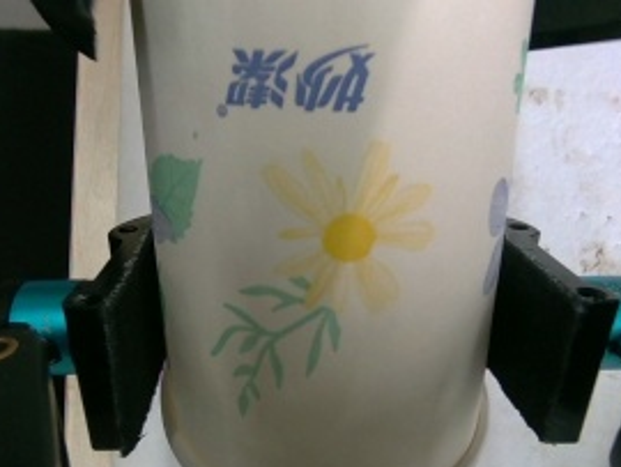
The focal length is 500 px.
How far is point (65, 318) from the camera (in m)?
0.074
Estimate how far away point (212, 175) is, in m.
0.070
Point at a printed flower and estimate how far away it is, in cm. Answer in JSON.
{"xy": [357, 224], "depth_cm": 6.9}
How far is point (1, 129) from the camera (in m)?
0.270
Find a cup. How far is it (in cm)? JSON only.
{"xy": [330, 106], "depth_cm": 6.4}
